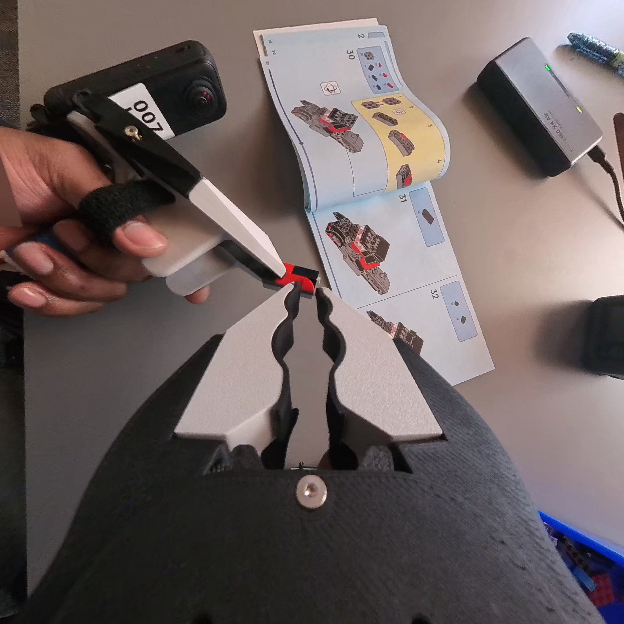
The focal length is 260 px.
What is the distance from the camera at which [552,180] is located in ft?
0.898

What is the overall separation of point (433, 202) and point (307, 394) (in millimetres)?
216

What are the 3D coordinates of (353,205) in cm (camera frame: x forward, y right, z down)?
(24.1, 3.8, -9.8)

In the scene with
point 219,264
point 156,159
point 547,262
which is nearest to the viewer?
point 156,159

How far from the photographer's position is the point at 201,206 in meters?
0.137

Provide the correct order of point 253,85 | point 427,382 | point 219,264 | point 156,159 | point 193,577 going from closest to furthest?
point 193,577 < point 427,382 < point 156,159 < point 219,264 < point 253,85

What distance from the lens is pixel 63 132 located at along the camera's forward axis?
0.159 m

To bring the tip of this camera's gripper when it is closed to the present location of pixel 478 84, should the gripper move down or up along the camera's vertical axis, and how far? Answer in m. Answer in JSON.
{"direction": "up", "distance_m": 0.220}

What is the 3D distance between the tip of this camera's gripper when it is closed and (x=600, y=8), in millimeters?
492

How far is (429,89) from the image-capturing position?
0.864 ft

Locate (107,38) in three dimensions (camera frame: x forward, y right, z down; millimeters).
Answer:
(226, -177, -236)

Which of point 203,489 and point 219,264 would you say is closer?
point 203,489

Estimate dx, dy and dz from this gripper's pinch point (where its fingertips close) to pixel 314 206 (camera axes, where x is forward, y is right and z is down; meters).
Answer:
(0.063, 0.003, -0.072)

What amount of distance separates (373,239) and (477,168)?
0.137 m

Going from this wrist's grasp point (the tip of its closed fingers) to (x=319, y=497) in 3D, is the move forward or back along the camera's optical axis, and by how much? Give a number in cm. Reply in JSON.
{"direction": "back", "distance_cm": 10.2}

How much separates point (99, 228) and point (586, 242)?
0.418m

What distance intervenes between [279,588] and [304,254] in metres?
0.216

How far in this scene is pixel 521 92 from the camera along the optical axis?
250mm

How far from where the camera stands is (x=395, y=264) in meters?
0.243

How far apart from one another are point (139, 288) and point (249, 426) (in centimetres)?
19.9

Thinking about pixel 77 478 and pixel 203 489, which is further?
pixel 77 478

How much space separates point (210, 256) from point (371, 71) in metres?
0.247

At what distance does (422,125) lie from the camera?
21.9 centimetres

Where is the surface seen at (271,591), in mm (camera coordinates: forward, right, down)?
(39, -6, 42)

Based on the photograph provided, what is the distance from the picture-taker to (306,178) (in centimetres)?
20.2

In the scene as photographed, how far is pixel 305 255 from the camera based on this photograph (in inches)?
9.22

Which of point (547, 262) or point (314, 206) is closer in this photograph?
point (314, 206)
